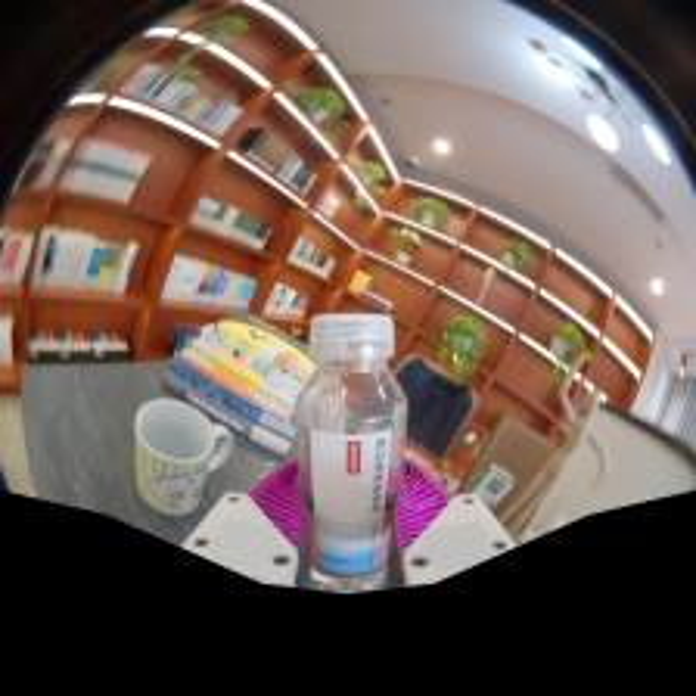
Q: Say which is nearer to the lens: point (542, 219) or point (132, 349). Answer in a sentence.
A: Point (132, 349) is closer.
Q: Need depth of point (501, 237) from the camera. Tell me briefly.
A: 2.06 m, roughly.
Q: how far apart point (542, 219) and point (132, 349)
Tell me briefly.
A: Just about 3.19 m.
